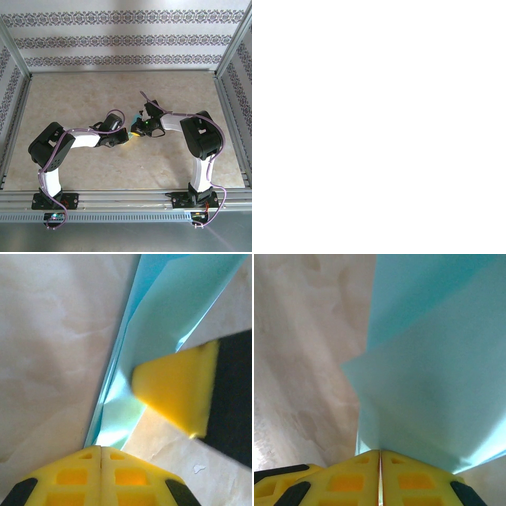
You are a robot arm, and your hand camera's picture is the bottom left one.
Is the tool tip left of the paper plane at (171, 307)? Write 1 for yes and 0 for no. 1
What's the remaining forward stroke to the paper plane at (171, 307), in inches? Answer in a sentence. The gripper's remaining advance to be level with the paper plane at (171, 307) is 2.0 in.
